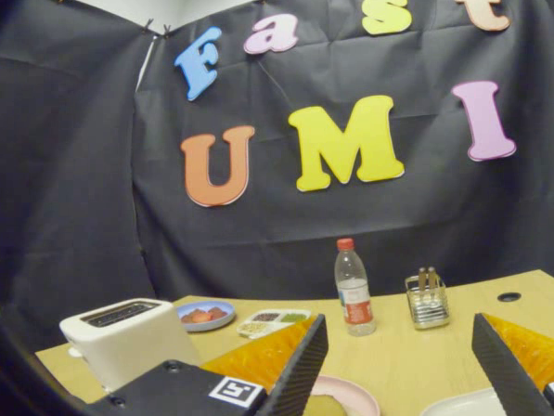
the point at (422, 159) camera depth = 82.7 cm.
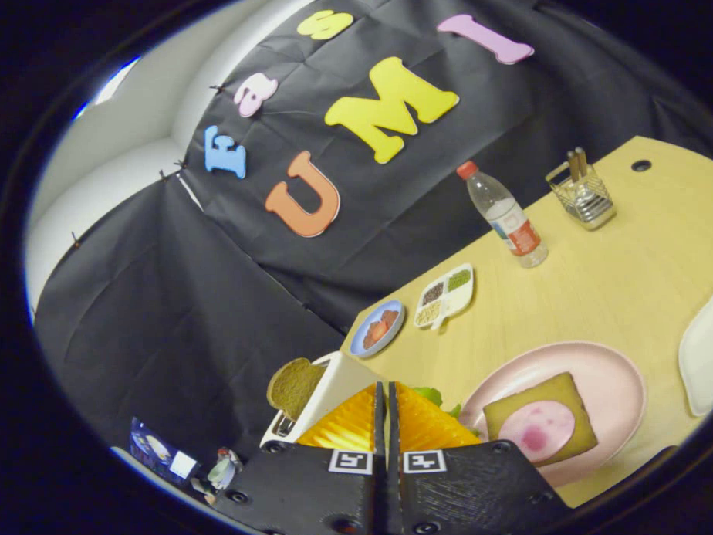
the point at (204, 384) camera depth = 74.0 cm.
